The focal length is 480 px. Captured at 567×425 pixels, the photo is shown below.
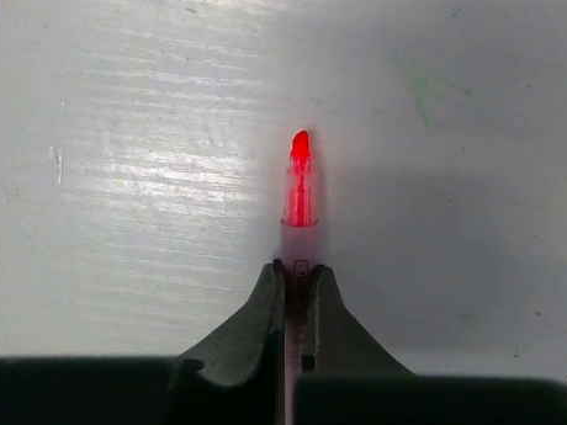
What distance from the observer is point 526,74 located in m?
0.118

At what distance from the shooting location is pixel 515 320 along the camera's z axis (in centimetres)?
14.4

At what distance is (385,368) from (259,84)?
0.080m

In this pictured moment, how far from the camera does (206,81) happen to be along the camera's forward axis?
0.417 ft

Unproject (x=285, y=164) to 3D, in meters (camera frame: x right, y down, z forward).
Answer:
(0.001, -0.013, 0.133)

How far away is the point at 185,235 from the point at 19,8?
0.233ft

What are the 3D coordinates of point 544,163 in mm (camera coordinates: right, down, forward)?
(71, -13, 125)

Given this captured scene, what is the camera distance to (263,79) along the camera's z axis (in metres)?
0.125

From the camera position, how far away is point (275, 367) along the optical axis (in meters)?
0.075

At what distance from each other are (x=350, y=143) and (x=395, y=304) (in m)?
0.052

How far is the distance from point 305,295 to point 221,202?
1.57 inches

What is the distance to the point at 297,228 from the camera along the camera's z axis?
0.135m

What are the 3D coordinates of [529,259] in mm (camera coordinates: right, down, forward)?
(72, 14, 136)

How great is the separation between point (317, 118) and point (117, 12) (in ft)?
0.183

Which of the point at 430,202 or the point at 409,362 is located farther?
the point at 409,362

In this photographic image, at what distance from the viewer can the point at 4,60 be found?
130 millimetres

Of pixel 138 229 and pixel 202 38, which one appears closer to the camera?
pixel 202 38

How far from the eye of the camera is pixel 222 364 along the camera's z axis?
0.077 meters

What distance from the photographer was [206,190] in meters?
0.138

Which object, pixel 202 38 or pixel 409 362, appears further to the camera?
pixel 409 362

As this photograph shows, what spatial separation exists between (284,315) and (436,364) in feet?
0.249
